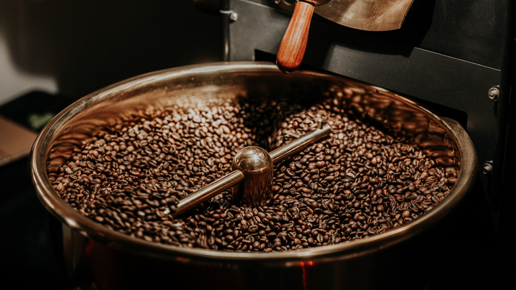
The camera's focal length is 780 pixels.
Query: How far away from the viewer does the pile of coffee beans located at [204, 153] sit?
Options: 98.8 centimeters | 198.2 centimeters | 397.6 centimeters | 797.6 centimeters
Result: 98.8 centimeters
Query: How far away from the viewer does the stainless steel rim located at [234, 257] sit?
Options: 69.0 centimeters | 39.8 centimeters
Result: 69.0 centimeters
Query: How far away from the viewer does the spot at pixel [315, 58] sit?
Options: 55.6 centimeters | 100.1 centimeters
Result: 100.1 centimeters
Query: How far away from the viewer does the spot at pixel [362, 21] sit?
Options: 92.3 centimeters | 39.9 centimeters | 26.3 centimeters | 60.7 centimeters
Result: 92.3 centimeters
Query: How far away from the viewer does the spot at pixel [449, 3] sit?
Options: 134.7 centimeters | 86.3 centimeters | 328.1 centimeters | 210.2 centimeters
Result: 86.3 centimeters
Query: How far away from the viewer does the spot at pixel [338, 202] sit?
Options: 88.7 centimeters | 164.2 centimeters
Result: 88.7 centimeters
